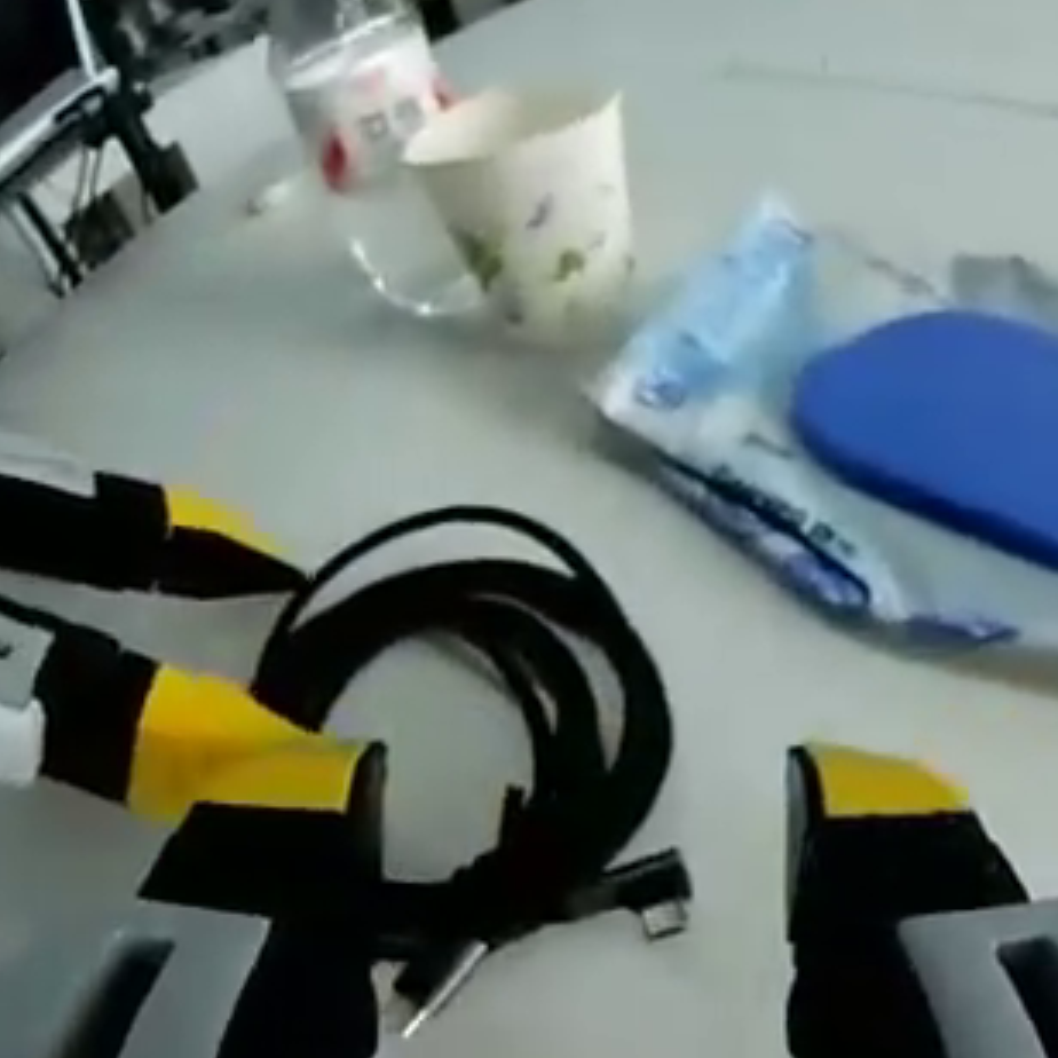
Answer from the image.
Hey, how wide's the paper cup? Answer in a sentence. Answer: The physical width of the paper cup comes out to 0.059 m.
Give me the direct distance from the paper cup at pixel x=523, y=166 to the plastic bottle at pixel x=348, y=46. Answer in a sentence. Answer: The actual distance between the paper cup at pixel x=523, y=166 and the plastic bottle at pixel x=348, y=46 is close to 0.089 m.
